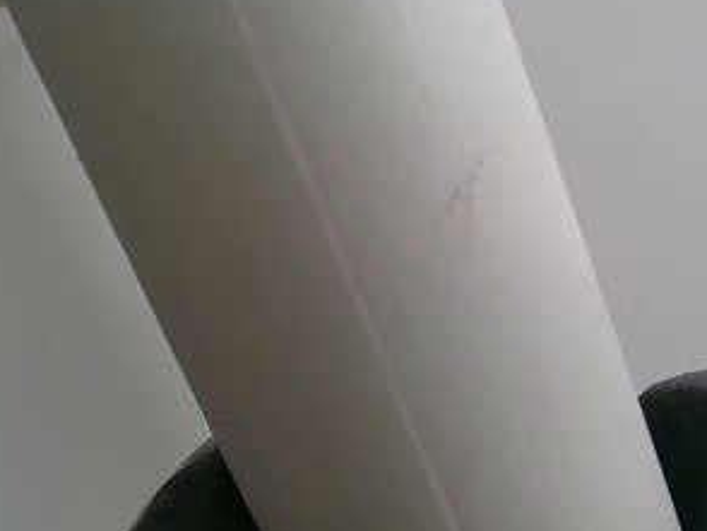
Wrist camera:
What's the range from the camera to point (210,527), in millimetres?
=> 69 millimetres
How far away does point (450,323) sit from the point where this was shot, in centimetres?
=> 6.2 centimetres
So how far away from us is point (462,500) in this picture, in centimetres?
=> 6.3 centimetres
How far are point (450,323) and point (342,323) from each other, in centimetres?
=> 0.7 centimetres
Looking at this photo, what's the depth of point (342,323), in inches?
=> 2.4 inches
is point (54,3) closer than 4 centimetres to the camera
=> no
